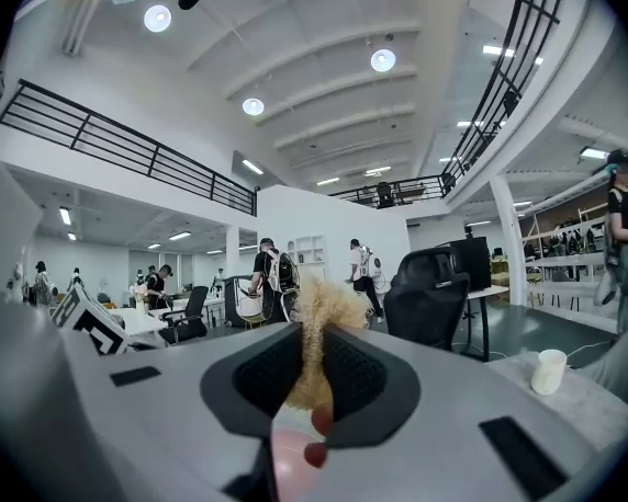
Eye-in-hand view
> The spot at pixel [445, 126]: how much farther than the sponge at [312, 310]?
3.03 meters
> From the camera, how far is the spot at pixel [413, 247]?
4.53 meters
> Find the distance between the spot at pixel [423, 141] and the camera.
4.02 meters
> How far does the spot at pixel [393, 160] lie from the point of view of this shot?
5.40 meters
> Depth to the spot at pixel [399, 251], please.
3.31 meters
> Quick one: depth of the spot at pixel [452, 296]?
0.64 meters
